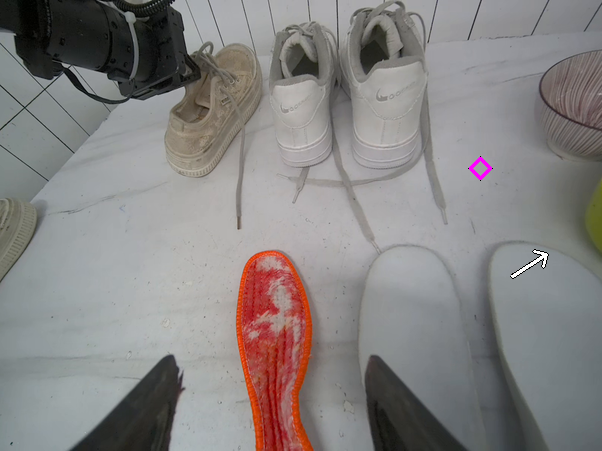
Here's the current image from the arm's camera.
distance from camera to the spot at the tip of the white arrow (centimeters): 24.2
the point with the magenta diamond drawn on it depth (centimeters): 31.3
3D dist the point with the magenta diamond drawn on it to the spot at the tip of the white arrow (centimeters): 10.9
